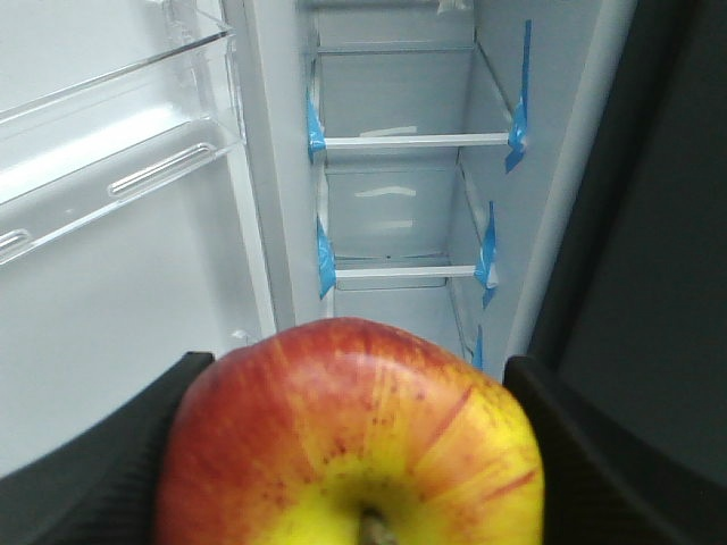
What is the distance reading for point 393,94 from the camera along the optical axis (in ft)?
3.57

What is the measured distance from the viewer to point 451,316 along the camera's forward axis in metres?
1.28

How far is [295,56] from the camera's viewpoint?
2.235 feet

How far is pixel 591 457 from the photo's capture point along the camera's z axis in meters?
0.08

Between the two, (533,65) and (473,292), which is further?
(473,292)

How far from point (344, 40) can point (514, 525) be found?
1028mm

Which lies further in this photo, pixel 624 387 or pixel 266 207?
pixel 624 387

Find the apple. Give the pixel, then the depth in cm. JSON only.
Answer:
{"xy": [352, 454], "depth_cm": 8.6}

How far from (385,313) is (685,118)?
2.827 ft

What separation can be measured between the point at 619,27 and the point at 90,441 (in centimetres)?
60.0

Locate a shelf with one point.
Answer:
[415, 141]

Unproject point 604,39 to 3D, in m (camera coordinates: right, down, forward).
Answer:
(0.240, -0.213, 0.561)

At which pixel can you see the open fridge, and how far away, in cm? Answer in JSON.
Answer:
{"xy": [392, 216], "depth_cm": 128.8}

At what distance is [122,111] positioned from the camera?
404mm

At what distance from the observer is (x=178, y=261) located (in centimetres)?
53.8

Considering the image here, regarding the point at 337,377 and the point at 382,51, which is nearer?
the point at 337,377

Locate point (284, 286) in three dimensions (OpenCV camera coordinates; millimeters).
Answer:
(-99, 43, 703)

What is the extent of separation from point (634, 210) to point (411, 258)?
782 mm

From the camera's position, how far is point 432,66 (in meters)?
1.05

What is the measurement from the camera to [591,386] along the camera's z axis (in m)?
0.83
